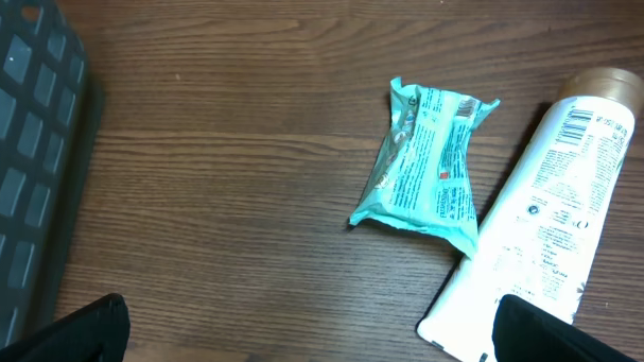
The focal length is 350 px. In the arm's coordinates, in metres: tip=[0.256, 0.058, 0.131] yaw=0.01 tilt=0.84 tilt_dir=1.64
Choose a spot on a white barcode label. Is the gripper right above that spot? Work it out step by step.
White barcode label: pixel (578, 117)
Going straight down, the gripper lands at: (317, 323)
Error right in the picture ≈ 0.166 m
Error up in the picture ≈ 0.122 m
Picture right, in the arm's axes = (cos(yaw), sin(yaw)) = (cos(0.01), sin(0.01)) = (1.000, 0.010)
Picture up, in the arm's axes = (-sin(yaw), cos(yaw)) = (-0.010, 1.000)
Move = error right × picture right + error up × picture up = 0.166 × (1.000, 0.010) + 0.122 × (-0.010, 1.000) = (0.165, 0.124) m
Goal = tip + move = (0.256, 0.058) + (0.165, 0.124) = (0.421, 0.182) m
Length of the move = √(0.165² + 0.124²) = 0.206 m
Lined up (within 0.02 m)? 0.206 ≥ 0.02, so no
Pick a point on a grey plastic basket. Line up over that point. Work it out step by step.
Grey plastic basket: pixel (30, 88)
Going straight down, the gripper lands at: (317, 323)
Error right in the picture ≈ -0.166 m
Error up in the picture ≈ 0.125 m
Picture right, in the arm's axes = (cos(yaw), sin(yaw)) = (cos(0.01), sin(0.01)) = (1.000, 0.010)
Picture up, in the arm's axes = (-sin(yaw), cos(yaw)) = (-0.010, 1.000)
Move = error right × picture right + error up × picture up = -0.166 × (1.000, 0.010) + 0.125 × (-0.010, 1.000) = (-0.167, 0.123) m
Goal = tip + move = (0.256, 0.058) + (-0.167, 0.123) = (0.089, 0.181) m
Length of the move = √((-0.167)² + 0.123²) = 0.207 m
Lined up before the move (within 0.02 m)? 0.207 ≥ 0.02, so no
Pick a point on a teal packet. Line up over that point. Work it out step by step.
Teal packet: pixel (416, 197)
Going straight down, the gripper lands at: (317, 323)
Error right in the picture ≈ 0.064 m
Error up in the picture ≈ 0.074 m
Picture right, in the arm's axes = (cos(yaw), sin(yaw)) = (cos(0.01), sin(0.01)) = (1.000, 0.010)
Picture up, in the arm's axes = (-sin(yaw), cos(yaw)) = (-0.010, 1.000)
Move = error right × picture right + error up × picture up = 0.064 × (1.000, 0.010) + 0.074 × (-0.010, 1.000) = (0.063, 0.075) m
Goal = tip + move = (0.256, 0.058) + (0.063, 0.075) = (0.319, 0.133) m
Length of the move = √(0.063² + 0.075²) = 0.098 m
Lined up before the move (within 0.02 m)? 0.098 ≥ 0.02, so no
